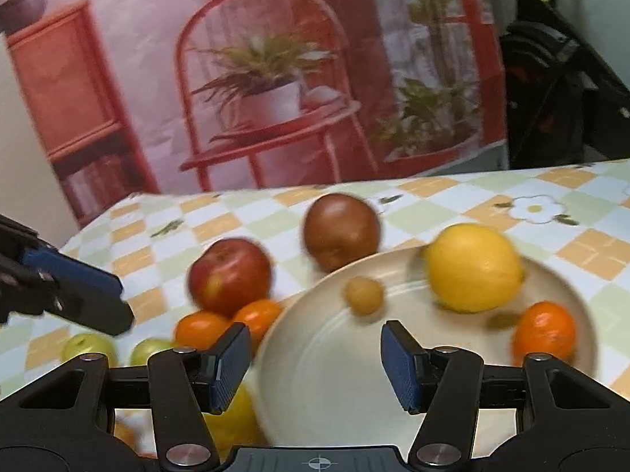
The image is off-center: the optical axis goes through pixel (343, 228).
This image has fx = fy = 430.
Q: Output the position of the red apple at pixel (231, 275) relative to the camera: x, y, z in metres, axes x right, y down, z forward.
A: (-0.059, 0.031, 0.295)
